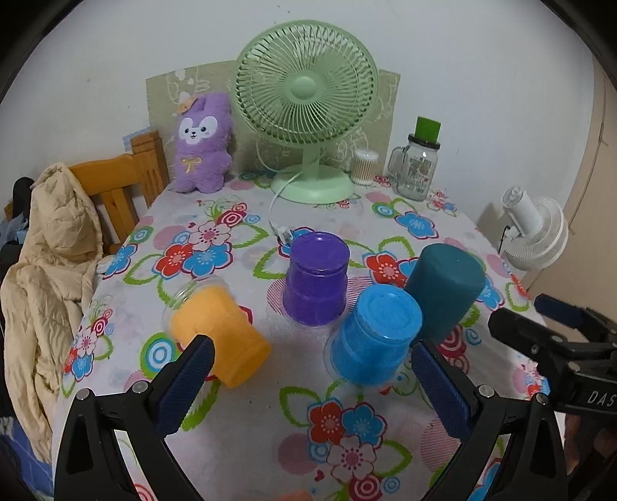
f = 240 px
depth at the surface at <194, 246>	12.8 in
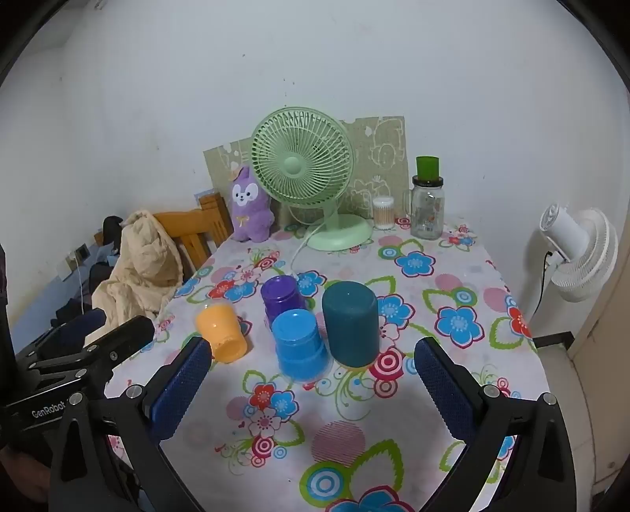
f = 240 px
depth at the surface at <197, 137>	24.6 in
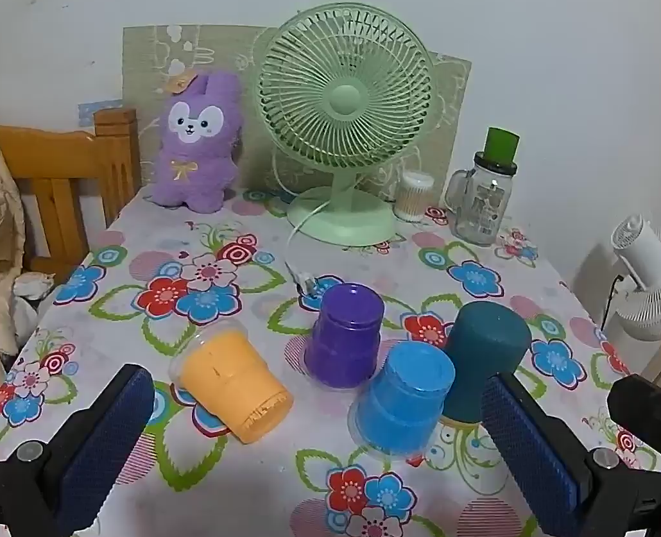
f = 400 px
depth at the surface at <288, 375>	14.0 in
